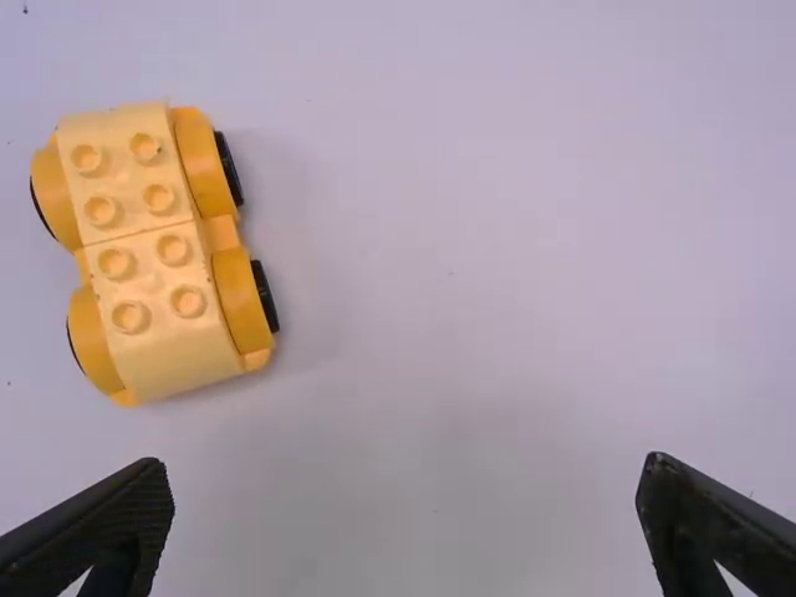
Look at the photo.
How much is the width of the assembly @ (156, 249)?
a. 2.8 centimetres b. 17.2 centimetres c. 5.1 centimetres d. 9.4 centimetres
c. 5.1 centimetres
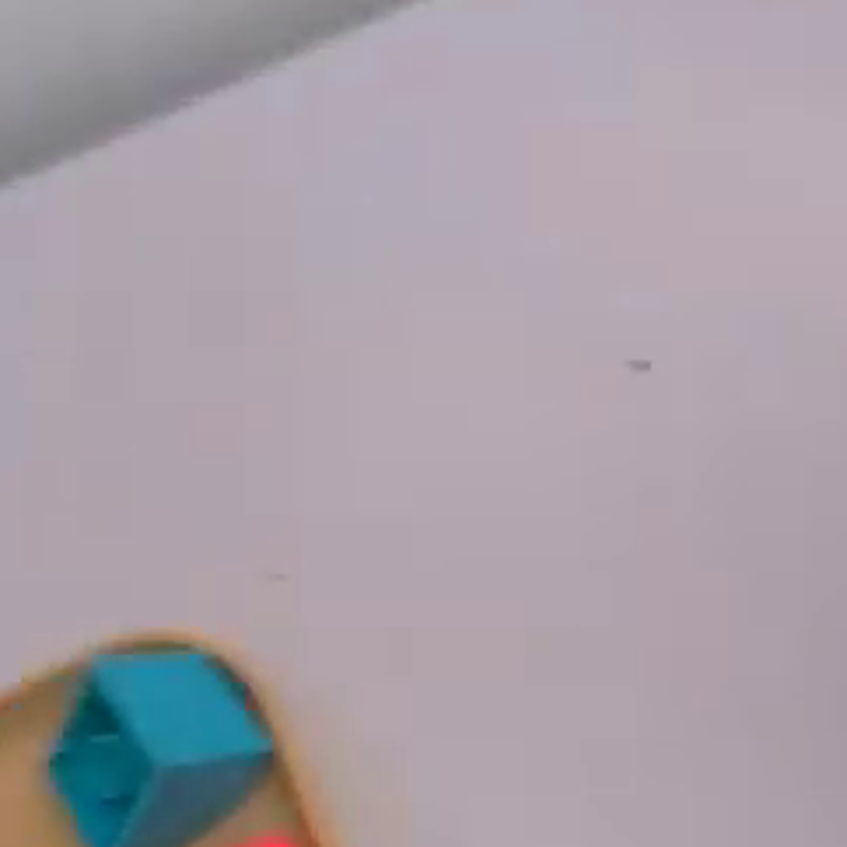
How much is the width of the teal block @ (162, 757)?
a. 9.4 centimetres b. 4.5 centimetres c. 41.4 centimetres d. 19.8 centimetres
b. 4.5 centimetres
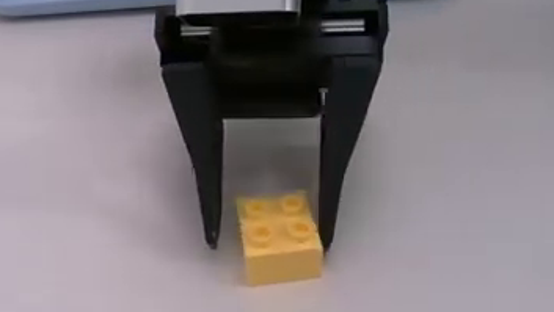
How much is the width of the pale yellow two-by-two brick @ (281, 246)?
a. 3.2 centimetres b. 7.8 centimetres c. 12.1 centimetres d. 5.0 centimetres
a. 3.2 centimetres
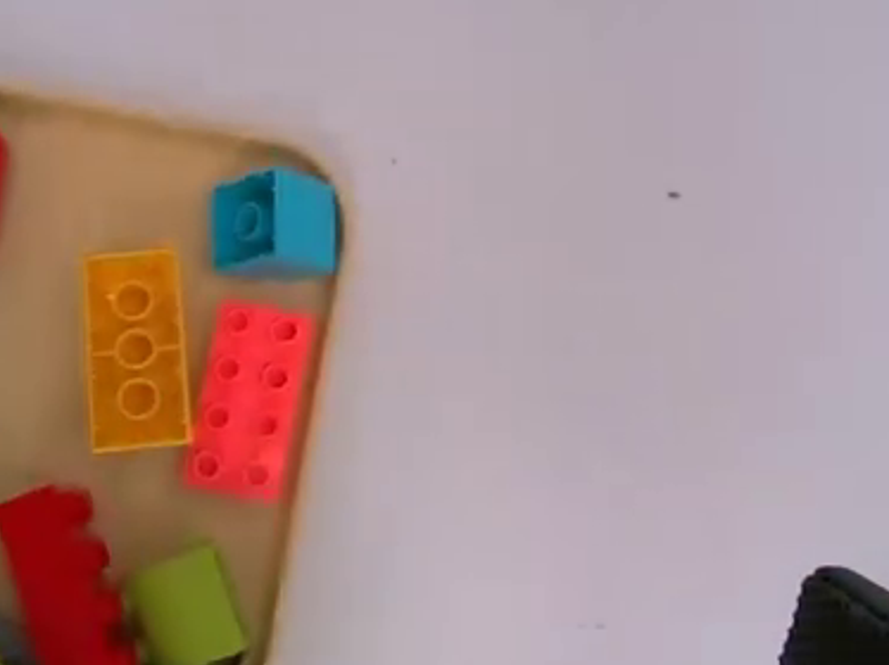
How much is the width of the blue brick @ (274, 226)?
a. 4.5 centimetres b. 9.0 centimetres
a. 4.5 centimetres
